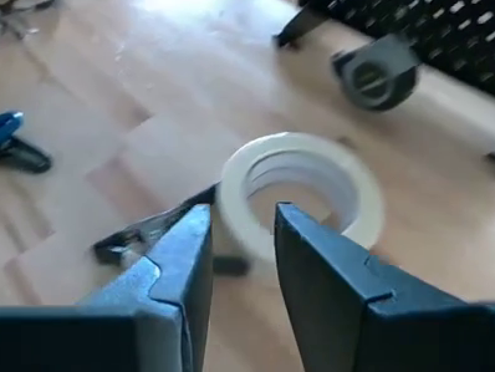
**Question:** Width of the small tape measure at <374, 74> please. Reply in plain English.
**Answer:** Probably around 6.6 centimeters.

